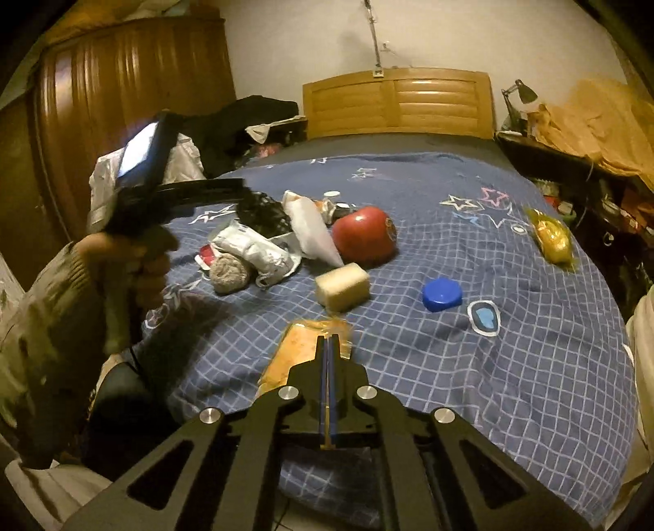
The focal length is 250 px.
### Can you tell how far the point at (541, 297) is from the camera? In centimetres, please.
It's about 17.8 cm away.

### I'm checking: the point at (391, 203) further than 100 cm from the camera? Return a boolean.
false

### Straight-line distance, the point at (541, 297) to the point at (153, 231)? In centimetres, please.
Somewhere around 36.6 cm.

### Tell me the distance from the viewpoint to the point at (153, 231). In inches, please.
7.1 in, roughly.

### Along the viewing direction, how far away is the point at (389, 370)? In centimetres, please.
It's roughly 17.2 cm from the lens.

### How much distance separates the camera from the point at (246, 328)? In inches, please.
9.0 in or so.

